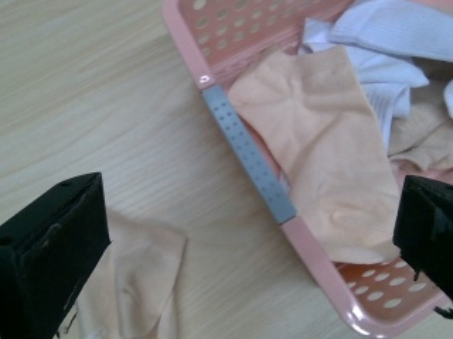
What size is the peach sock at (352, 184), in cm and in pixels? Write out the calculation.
Actual size ~ 17.1 cm
Edge pixels: (272, 52), (396, 256)
Size in pixels = sqrt((396 - 272)**2 + (256 - 52)**2) = 239 px
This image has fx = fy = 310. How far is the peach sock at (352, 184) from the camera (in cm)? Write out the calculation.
Distance = focal length * actual size / size in pixels = 310 * 17.1 / 239 = 22.2 cm
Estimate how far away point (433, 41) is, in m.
0.212
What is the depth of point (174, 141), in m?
0.245
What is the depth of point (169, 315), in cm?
21.5
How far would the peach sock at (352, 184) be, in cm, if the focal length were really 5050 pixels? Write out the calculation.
Distance = focal length * actual size / size in pixels = 5050 * 17.1 / 239 = 361.3 cm
